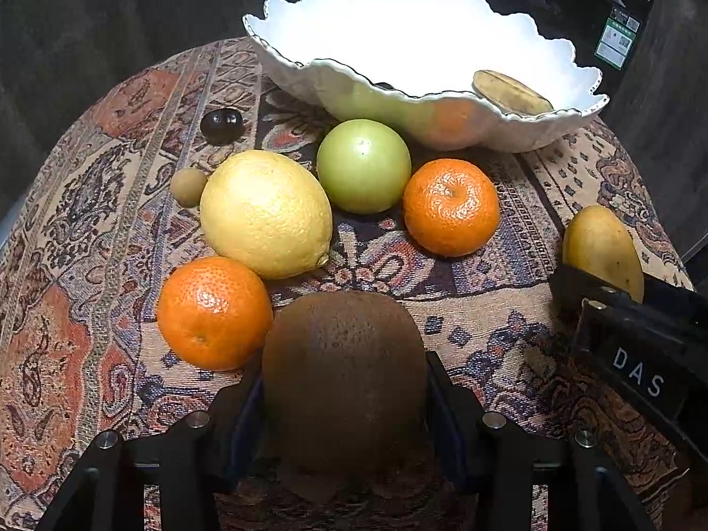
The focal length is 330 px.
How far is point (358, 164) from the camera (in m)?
0.14
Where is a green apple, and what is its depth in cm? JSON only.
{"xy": [362, 159], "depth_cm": 14.4}
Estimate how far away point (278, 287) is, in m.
0.15
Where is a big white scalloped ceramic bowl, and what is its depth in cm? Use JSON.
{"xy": [326, 46], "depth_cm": 24.6}
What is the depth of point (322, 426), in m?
0.08
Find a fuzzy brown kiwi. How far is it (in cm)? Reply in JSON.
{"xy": [344, 358], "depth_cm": 8.7}
